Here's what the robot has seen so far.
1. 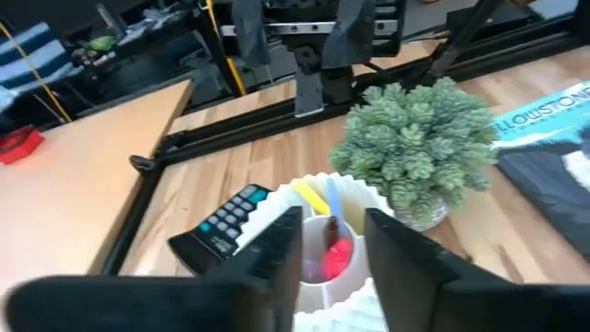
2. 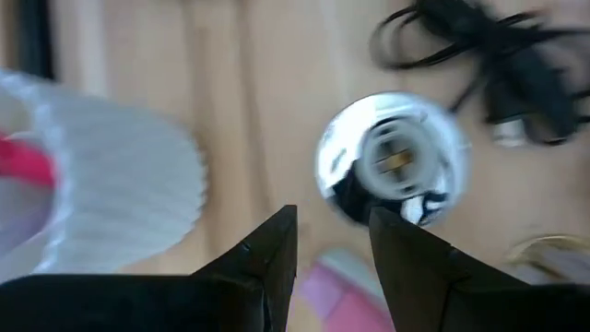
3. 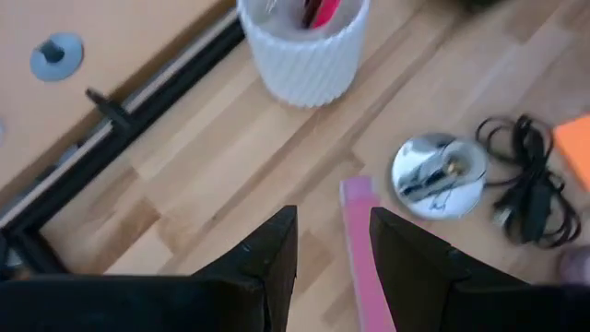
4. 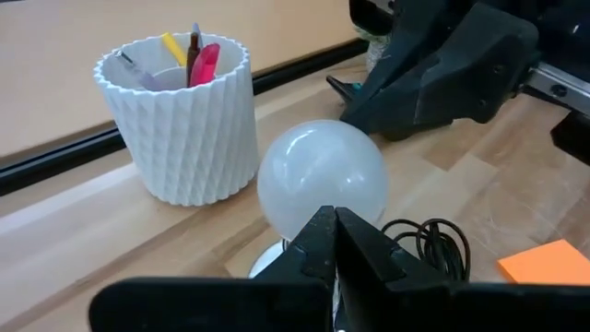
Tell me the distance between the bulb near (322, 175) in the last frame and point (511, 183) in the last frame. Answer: Around 299 mm.
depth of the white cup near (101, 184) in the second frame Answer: Roughly 141 mm.
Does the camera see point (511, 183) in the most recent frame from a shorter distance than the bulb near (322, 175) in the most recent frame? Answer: nope
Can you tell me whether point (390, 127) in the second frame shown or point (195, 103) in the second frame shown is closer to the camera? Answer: Going with point (390, 127) in the second frame shown.
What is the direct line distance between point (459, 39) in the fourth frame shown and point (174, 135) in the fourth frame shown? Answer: About 186 mm apart.
